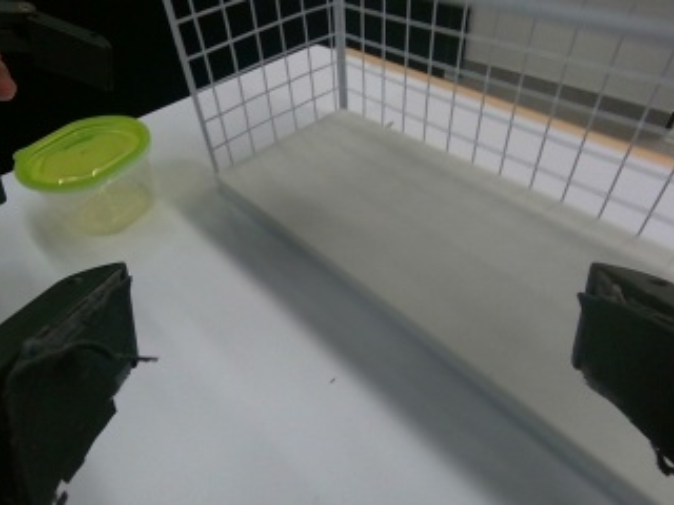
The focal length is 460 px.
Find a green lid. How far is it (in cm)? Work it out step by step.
Pixel: (97, 144)
Endpoints: (21, 181), (144, 126)
Size in the image = √((144 − 21)² + (181 − 126)²) = 135 px
True size ≈ 10.1 cm
Distance from the camera = focal length × true size / size in the image = 460 × 10.1 / 135 = 34.4 cm
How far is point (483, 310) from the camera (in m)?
0.27
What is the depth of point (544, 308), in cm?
26.1
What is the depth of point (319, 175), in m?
0.38
